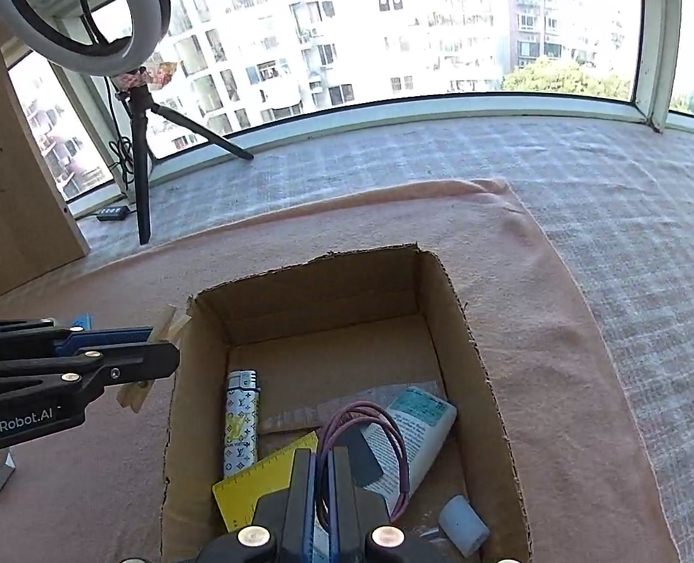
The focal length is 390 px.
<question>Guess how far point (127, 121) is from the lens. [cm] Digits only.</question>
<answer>47.4</answer>
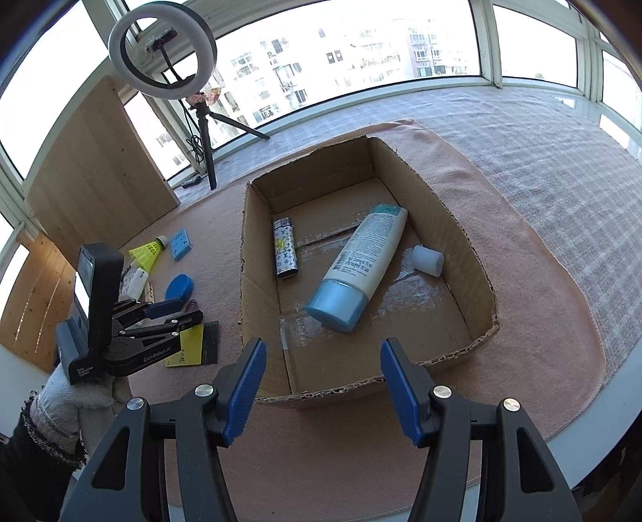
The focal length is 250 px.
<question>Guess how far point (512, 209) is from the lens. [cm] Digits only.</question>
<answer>21.9</answer>
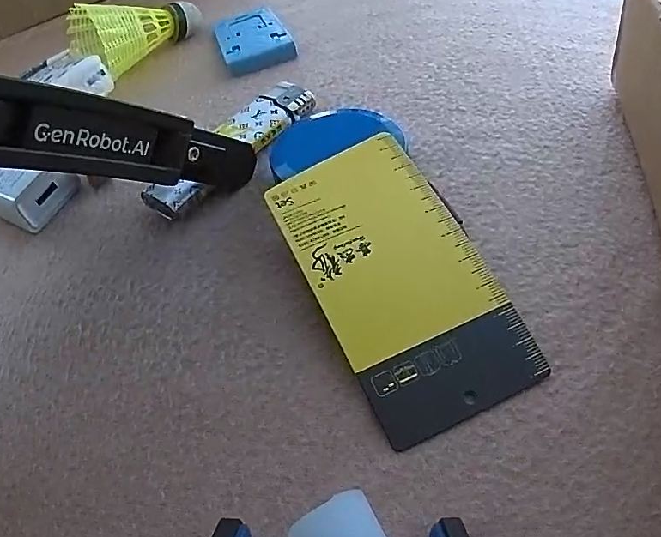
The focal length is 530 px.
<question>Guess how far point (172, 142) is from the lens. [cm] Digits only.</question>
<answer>12.4</answer>
